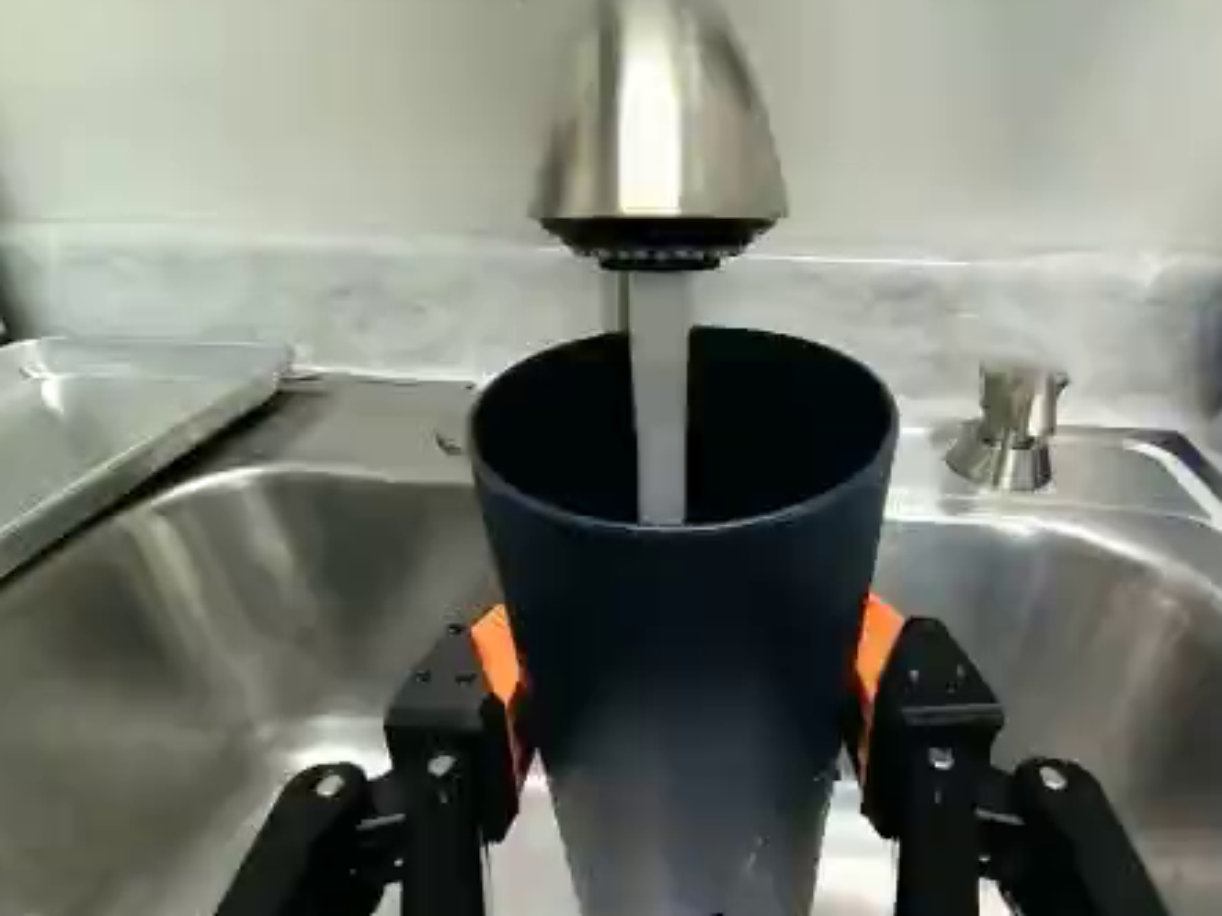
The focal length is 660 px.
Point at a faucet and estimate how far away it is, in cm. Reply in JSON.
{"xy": [660, 120], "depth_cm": 11.8}
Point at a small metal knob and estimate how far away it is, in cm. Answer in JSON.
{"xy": [1010, 431], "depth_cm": 34.3}
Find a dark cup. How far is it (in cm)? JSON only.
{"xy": [688, 729], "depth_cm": 10.7}
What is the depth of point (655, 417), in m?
0.140
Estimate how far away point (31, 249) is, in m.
0.472
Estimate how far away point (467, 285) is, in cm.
44.2
